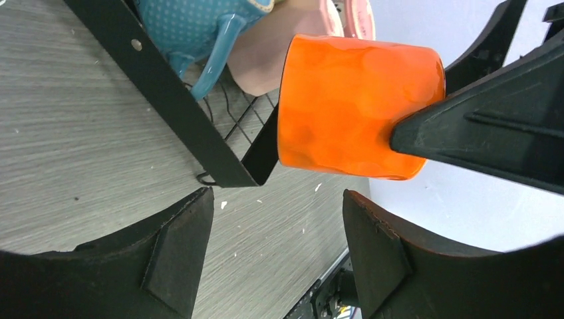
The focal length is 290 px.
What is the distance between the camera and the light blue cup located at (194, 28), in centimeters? 19.9
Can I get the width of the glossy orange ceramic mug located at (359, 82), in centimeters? 6.9
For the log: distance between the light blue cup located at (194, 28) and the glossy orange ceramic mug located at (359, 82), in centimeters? 12.4
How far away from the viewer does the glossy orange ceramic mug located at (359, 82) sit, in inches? 5.8
